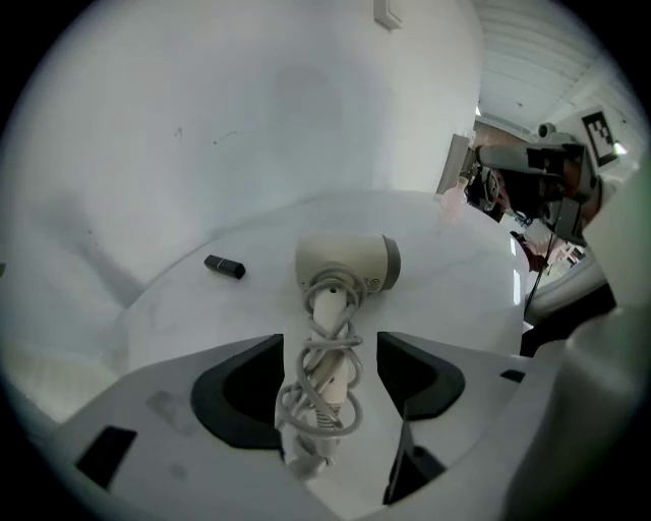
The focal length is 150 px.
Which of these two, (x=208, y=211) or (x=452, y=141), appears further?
(x=452, y=141)

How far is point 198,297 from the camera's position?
0.188 metres

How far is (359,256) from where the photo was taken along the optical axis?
157 millimetres

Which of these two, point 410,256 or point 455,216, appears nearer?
point 410,256

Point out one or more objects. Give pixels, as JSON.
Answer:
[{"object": "dryer", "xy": [346, 267]}]

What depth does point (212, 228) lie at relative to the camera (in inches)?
10.80

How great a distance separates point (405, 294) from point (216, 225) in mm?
373

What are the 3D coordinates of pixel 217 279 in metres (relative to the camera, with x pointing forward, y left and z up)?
(0.212, 0.175, -0.032)

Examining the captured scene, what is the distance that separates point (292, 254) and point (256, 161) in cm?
20.5

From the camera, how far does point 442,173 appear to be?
1.972ft

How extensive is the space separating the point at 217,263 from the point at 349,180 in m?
0.419

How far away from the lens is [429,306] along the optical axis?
0.188 m

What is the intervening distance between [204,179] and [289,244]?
7.93 inches

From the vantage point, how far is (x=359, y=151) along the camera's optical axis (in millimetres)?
400

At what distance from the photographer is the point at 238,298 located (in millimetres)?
193

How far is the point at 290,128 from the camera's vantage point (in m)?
0.256

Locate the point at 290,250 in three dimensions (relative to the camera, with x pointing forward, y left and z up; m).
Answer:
(0.261, 0.065, 0.015)

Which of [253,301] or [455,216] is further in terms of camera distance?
[455,216]
